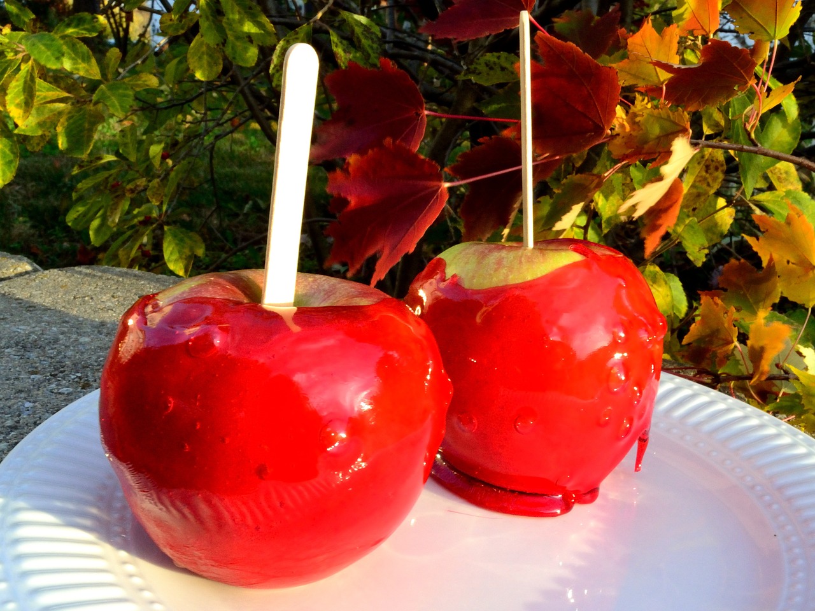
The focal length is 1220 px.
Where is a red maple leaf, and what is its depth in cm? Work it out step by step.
Pixel: (383, 205)
Endpoints: (349, 272), (416, 153)
Size in the image = √((416 − 349)² + (272 − 153)²) = 137 px
Physical size ≈ 4.0 cm
Distance from the camera = focal length × physical size ÷ size in the image = 1220 × 4.0 ÷ 137 = 35.6 cm
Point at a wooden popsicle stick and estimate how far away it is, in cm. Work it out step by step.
Pixel: (290, 174)
Endpoints: (278, 306), (302, 45)
Size in the image = √((302 − 278)² + (306 − 45)²) = 262 px
Physical size ≈ 6.9 cm
Distance from the camera = focal length × physical size ÷ size in the image = 1220 × 6.9 ÷ 262 = 32.1 cm
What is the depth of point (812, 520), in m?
0.357
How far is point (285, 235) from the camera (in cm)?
32.4
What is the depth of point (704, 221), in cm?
50.1
